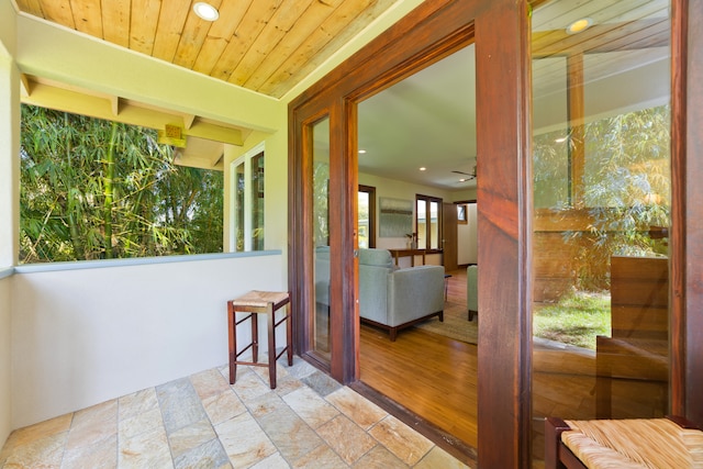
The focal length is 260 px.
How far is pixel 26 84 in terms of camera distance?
2.12 m

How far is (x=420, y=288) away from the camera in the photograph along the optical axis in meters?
2.99

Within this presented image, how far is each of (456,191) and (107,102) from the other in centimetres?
752

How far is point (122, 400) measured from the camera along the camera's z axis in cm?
169

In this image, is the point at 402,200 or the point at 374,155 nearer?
the point at 374,155

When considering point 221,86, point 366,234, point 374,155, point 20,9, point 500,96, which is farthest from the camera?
point 366,234

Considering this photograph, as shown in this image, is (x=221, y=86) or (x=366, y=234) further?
(x=366, y=234)

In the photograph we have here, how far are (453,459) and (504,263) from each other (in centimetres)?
97

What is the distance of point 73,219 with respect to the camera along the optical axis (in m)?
2.78

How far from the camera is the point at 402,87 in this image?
229 cm

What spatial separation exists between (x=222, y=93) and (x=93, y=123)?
78.4 inches

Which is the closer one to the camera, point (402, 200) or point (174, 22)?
point (174, 22)

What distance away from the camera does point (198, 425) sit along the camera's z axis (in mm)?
1449

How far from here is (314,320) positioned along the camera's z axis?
230 centimetres

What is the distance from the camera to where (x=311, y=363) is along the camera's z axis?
2.15m

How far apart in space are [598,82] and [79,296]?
293cm

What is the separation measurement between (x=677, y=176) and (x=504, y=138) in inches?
19.2

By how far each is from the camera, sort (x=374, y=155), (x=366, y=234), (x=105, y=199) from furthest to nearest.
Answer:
(x=366, y=234) > (x=374, y=155) > (x=105, y=199)

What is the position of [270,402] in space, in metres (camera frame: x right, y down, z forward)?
(-0.51, 1.06, 1.65)

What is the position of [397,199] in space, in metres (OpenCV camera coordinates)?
(1.10, -0.85, 6.28)

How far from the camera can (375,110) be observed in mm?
2744

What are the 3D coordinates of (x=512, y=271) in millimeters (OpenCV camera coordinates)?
(634, 147, 1029)

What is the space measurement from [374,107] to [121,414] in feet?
10.1
